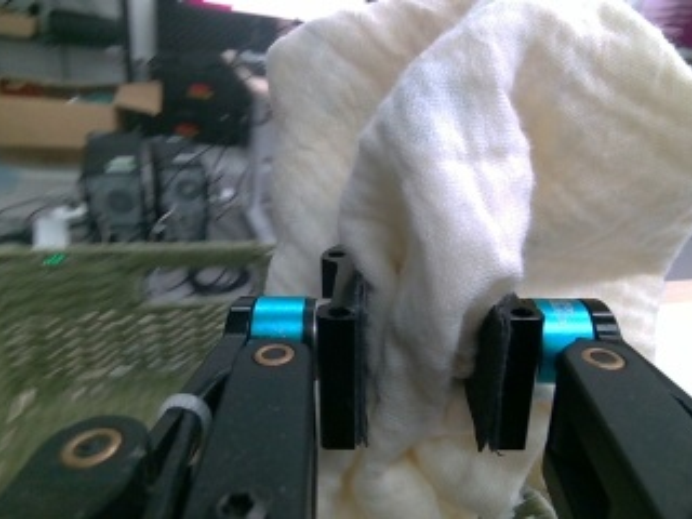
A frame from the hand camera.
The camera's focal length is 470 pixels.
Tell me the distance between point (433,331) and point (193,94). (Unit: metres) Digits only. 2.73
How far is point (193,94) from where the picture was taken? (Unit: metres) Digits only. 2.53
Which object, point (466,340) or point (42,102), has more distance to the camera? point (42,102)
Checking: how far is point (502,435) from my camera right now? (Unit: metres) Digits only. 0.08
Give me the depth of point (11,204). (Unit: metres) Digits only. 1.86
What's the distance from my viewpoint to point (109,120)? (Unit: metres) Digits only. 2.17
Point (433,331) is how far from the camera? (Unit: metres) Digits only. 0.08
